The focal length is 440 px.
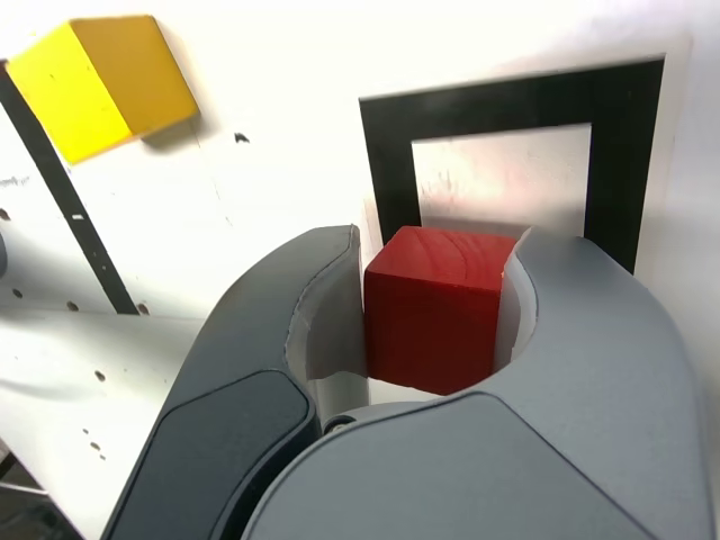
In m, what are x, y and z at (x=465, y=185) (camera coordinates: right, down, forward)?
(0.042, -0.033, 0.169)

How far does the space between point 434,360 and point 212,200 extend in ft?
0.457

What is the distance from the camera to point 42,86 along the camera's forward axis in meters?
0.158

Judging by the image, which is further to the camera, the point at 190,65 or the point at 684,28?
the point at 190,65

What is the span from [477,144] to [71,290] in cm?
27.2

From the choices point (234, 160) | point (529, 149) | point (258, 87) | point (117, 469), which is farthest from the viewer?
point (117, 469)

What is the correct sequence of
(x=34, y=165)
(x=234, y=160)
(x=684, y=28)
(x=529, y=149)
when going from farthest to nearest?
(x=34, y=165)
(x=234, y=160)
(x=529, y=149)
(x=684, y=28)

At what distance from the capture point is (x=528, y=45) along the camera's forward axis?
13.9cm

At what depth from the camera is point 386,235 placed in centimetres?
19.2

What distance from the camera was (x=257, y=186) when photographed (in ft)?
0.655

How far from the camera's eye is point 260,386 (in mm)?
72

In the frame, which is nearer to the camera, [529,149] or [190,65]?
[529,149]

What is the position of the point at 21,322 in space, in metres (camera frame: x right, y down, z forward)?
(-0.254, 0.039, 0.330)

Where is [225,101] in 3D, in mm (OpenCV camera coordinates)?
(-55, -71, 183)

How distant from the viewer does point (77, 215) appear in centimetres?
24.9

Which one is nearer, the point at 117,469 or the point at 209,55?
the point at 209,55

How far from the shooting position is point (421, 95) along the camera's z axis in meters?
0.157

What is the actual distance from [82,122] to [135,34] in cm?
3.9

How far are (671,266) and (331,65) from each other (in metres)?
0.146

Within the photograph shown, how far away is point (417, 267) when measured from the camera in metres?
0.127

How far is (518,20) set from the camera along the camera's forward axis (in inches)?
5.39

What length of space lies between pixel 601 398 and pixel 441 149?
122 millimetres

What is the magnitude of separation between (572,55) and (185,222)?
0.603 ft
